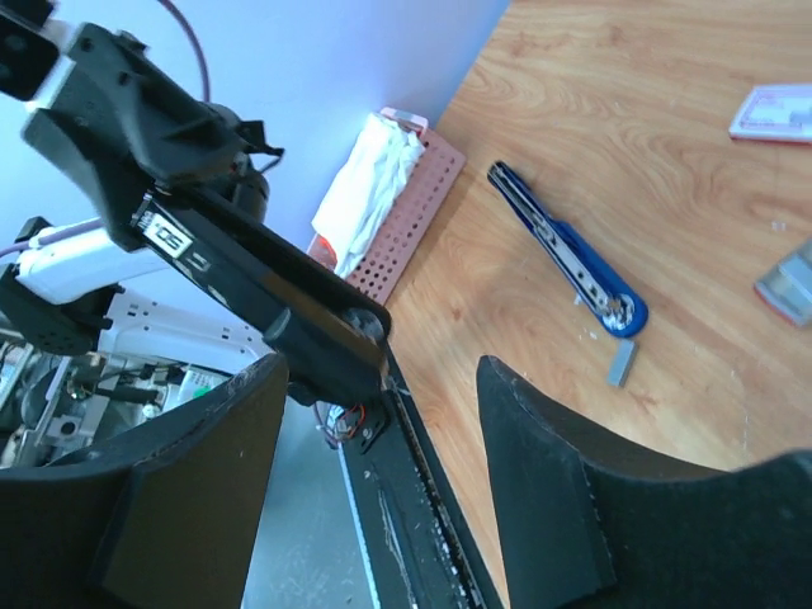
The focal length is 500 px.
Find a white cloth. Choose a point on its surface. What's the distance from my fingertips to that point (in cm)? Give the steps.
Where the fingertips would meet: at (381, 366), depth ≈ 14.9 cm
White cloth: at (368, 184), depth ≈ 67.2 cm
Ahead = object depth - fingertip depth = 67.2 - 14.9 = 52.3 cm
Right of the fingertips ≈ -4.0 cm
Down from the fingertips ≈ -17.8 cm
Total distance = sqrt(ahead^2 + right^2 + down^2) = sqrt(52.3^2 + (-4.0)^2 + (-17.8)^2) = 55.4 cm
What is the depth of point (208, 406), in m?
0.099
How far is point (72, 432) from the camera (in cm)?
89.3
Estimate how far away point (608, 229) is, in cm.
45.1
